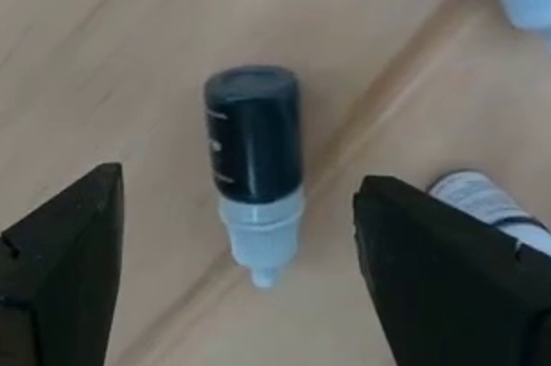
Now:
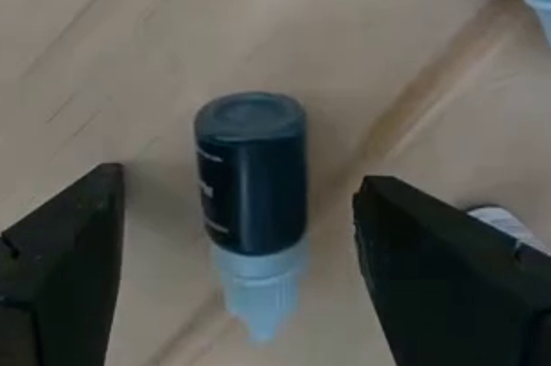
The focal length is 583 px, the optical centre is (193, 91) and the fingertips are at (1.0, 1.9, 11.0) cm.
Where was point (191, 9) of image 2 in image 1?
out of view
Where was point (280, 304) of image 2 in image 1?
[282, 249]
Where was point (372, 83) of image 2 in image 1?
[357, 57]
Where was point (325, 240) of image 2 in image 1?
[322, 202]
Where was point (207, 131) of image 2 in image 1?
[215, 93]
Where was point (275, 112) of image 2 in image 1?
[273, 78]
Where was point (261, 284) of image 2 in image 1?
[264, 229]
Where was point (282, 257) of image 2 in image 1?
[282, 204]
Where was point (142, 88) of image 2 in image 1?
[159, 62]
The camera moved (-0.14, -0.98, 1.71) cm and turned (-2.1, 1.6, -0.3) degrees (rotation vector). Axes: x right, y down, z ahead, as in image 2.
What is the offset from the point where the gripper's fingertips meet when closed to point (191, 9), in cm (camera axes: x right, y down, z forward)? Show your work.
In image 1: out of view, so can't triangulate
Estimated depth: about 10.1 cm
Right of the camera = (x - centre x) * depth / focal length = (191 - 193) * 10.1 / 583 = 0.0 cm
Down from the camera = (y - centre y) * depth / focal length = (9 - 91) * 10.1 / 583 = -1.4 cm
Offset = (right, down, depth) - fingertips = (0.0, -1.4, 10.1) - (1.0, 1.9, 11.0) = (-1.0, -3.3, -0.9) cm
Between the fingers? no
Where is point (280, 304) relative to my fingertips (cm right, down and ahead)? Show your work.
In image 1: (282, 249)
Lens distortion: small
Without the rotation = (282, 249) rotated by (2.1, -1.6, 0.3) degrees = (264, 226)
Parallax in y = 226 - 304 = -78 px
Pixels from centre = 226 - 91 = 135 px
Depth = (focal length * move down - pixels from centre * move ahead) / parallax = (583 * (-0.98) - 135 * 1.71) / (-78) = (-571.34 - 230.85) / (-78) = -802.19 / (-78) = 10.3 cm
Right of the camera = (x - centre x) * depth / focal length = (280 - 193) * 10.3 / 583 = 1.5 cm
Down from the camera = (y - centre y) * depth / focal length = (304 - 91) * 10.3 / 583 = 3.8 cm
Offset = (right, down, depth) - fingertips = (1.5, 3.8, 10.3) - (1.0, 1.9, 11.0) = (0.5, 1.9, -0.7) cm
Between the fingers? maybe
